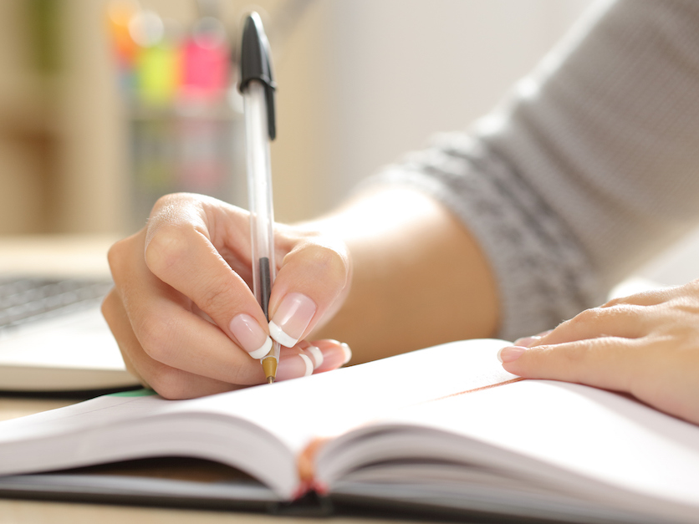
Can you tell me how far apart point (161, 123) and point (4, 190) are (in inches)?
17.3

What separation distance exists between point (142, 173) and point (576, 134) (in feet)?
5.02

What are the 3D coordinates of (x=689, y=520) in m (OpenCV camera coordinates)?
(0.10, 0.08, 0.23)

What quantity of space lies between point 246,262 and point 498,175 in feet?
1.09

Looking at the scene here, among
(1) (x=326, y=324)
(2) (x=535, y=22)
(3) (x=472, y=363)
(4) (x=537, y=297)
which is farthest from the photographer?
(2) (x=535, y=22)

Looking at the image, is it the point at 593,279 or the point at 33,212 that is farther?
the point at 33,212

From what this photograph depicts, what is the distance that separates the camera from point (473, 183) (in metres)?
0.69

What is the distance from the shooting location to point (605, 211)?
2.31ft

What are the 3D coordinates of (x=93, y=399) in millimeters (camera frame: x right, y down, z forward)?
(-125, 68, 365)

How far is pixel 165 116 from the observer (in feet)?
6.47

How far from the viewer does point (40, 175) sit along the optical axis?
199cm

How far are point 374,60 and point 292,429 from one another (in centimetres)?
198

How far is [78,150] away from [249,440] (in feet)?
6.13

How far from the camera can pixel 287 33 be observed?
181 cm

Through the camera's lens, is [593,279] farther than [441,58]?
No

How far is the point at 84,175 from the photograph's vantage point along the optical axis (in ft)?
6.49

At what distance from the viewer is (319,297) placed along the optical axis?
1.23 ft

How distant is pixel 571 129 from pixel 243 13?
1.62 m

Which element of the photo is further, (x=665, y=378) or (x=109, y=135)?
(x=109, y=135)

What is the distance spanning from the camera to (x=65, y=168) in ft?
6.53

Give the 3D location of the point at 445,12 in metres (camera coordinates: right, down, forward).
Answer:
(0.25, -0.67, 2.04)

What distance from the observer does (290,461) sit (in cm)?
25

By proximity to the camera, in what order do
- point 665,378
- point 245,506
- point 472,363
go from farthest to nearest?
point 472,363 > point 665,378 > point 245,506
